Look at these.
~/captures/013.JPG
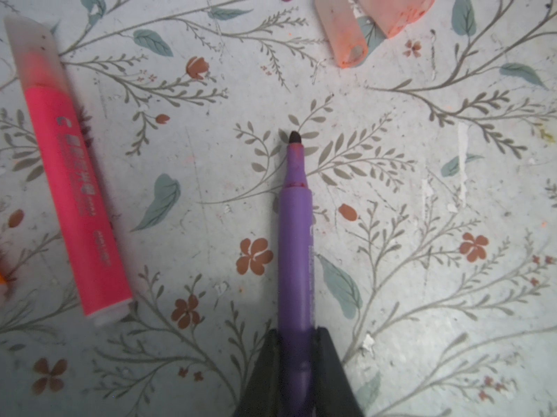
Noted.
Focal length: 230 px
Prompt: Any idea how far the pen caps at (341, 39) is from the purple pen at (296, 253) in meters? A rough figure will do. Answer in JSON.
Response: {"estimate_m": 0.10}

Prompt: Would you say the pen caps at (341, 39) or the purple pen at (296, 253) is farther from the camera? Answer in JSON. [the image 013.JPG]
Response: {"estimate": "pen caps"}

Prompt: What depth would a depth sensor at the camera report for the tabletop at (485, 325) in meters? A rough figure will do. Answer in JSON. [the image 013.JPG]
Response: {"estimate_m": 0.10}

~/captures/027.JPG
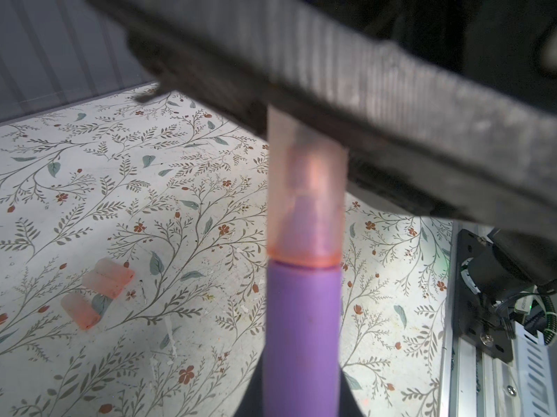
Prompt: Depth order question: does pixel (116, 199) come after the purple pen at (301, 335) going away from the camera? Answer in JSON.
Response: {"estimate": true}

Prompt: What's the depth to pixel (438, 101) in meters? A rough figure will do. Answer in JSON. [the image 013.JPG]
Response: {"estimate_m": 0.12}

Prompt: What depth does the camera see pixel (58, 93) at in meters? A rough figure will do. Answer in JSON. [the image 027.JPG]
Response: {"estimate_m": 0.48}

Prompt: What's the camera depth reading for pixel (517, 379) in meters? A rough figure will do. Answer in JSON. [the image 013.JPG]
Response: {"estimate_m": 0.10}

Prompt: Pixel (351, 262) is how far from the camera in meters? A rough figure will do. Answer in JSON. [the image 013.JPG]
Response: {"estimate_m": 0.11}

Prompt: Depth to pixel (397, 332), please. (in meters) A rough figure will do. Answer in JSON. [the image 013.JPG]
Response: {"estimate_m": 0.10}

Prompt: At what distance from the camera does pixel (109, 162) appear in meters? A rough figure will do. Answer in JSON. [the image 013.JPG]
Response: {"estimate_m": 0.12}

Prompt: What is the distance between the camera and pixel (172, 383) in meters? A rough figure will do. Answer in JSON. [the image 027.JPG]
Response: {"estimate_m": 0.22}

